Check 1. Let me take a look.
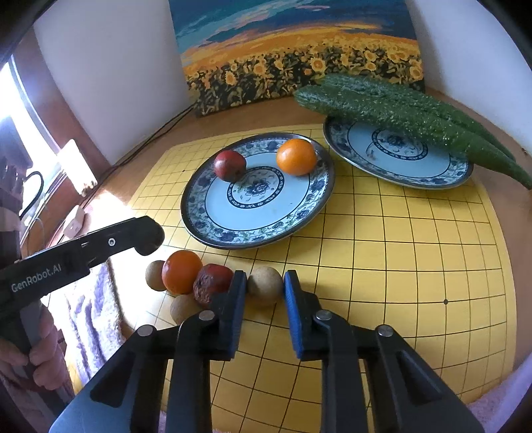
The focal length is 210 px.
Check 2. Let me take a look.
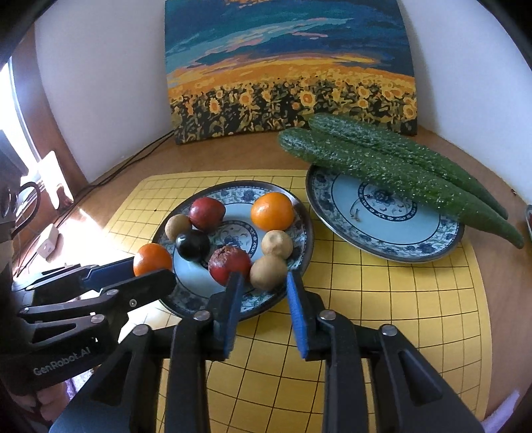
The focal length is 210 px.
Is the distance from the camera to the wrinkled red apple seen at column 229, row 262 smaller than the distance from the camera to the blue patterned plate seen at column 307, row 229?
yes
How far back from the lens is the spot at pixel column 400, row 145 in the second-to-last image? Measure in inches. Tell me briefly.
6.9 inches from the camera.
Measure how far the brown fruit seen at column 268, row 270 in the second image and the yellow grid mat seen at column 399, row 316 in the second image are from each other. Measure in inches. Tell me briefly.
Just about 4.1 inches.
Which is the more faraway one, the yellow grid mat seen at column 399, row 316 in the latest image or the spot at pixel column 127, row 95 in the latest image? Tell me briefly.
The spot at pixel column 127, row 95 in the latest image is further.
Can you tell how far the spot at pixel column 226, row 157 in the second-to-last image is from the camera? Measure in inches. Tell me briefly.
It's roughly 7.4 inches from the lens.
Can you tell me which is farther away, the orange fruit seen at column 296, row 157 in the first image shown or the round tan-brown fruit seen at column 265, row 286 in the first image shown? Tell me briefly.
Farther: the orange fruit
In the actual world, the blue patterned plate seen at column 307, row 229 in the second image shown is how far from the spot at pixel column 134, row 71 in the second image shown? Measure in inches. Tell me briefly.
About 20.8 inches, straight-line.
